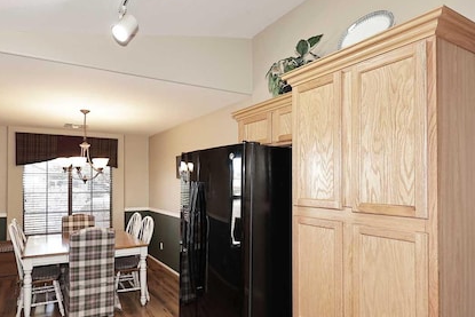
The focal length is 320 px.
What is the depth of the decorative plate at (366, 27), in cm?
192.6
